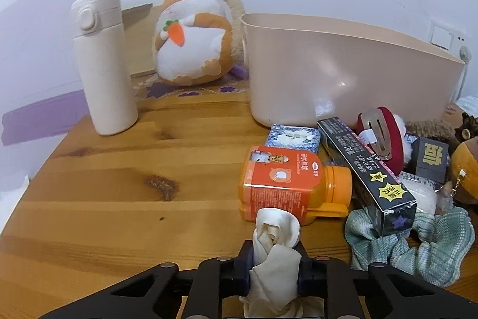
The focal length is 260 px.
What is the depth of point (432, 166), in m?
0.206
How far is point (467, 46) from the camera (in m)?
0.495
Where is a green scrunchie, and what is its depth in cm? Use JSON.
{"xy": [447, 237], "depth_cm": 13.4}
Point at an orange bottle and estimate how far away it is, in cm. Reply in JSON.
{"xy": [291, 181], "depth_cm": 17.0}
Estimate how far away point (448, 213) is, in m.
0.142
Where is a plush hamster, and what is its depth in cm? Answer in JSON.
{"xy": [192, 39], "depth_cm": 31.9}
